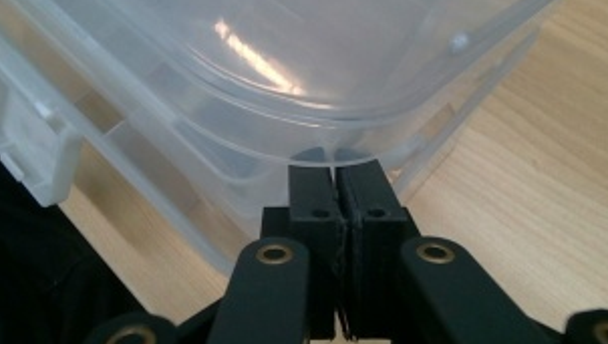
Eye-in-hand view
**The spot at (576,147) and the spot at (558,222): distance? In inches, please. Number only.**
2.1

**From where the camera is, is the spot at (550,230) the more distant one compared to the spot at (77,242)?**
no

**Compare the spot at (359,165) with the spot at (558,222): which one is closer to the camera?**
spot at (359,165)

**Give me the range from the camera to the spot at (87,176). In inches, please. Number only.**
10.8

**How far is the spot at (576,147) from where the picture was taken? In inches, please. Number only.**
10.8

